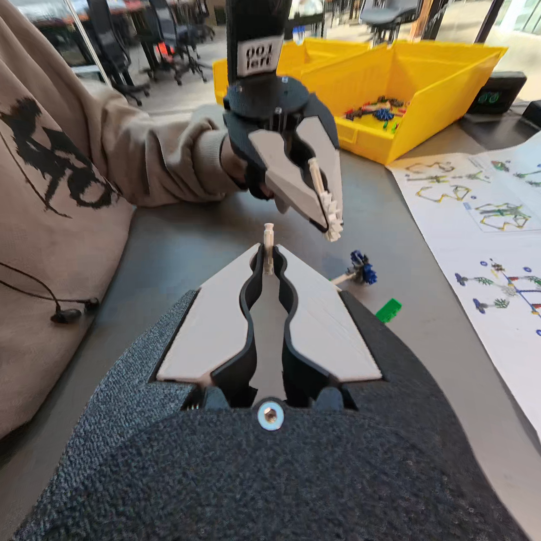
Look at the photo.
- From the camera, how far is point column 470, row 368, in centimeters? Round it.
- The estimated depth of point column 470, row 368 from the camera is 18 centimeters.
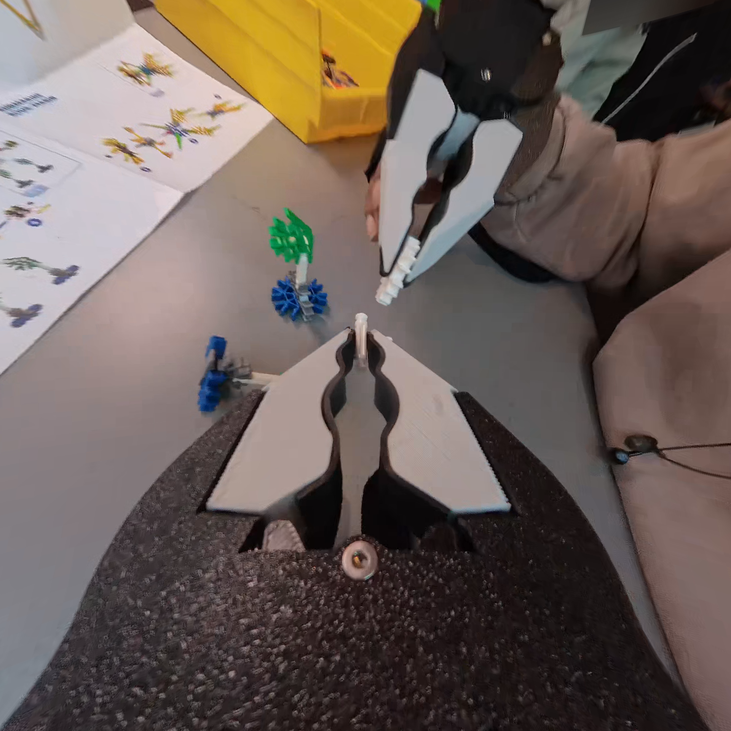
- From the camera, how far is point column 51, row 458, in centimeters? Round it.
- The estimated depth of point column 51, row 458 from the camera is 13 centimeters.
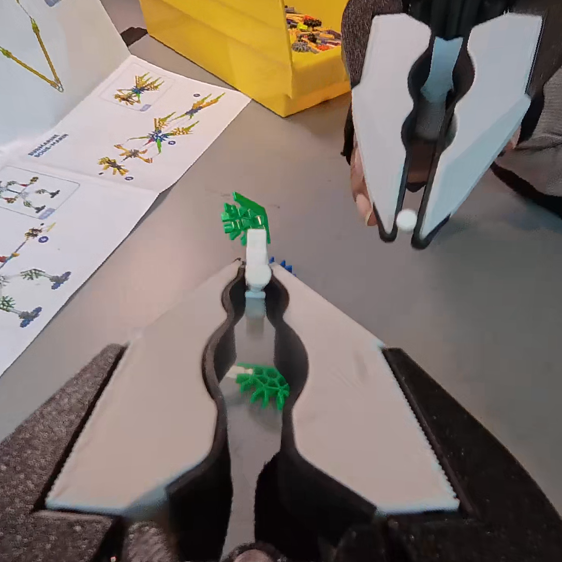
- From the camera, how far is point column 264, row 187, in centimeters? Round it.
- The estimated depth of point column 264, row 187 from the camera is 34 centimeters.
